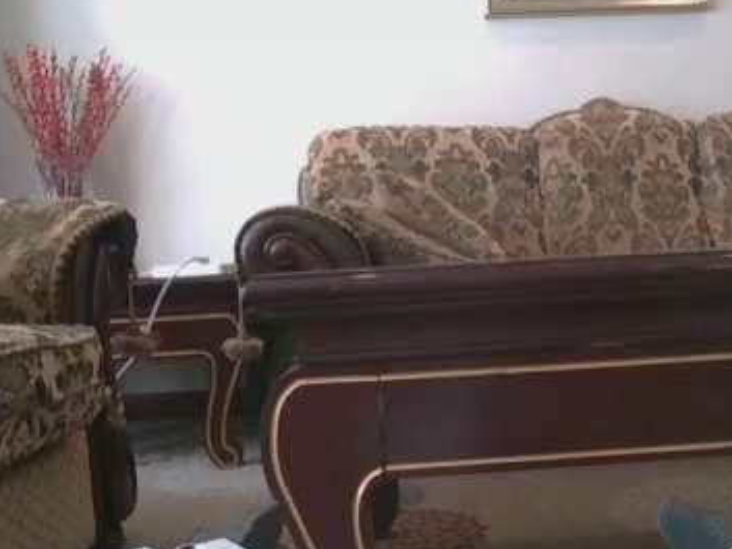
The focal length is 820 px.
nearer item, the table @ (x=674, y=384) vs pixel (x=88, y=373):
the table @ (x=674, y=384)
pixel (x=475, y=5) depth value:
2.89 m
pixel (x=243, y=257)/pixel (x=65, y=388) closer to camera:
pixel (x=65, y=388)
pixel (x=162, y=15) or pixel (x=94, y=324) in front:
pixel (x=94, y=324)
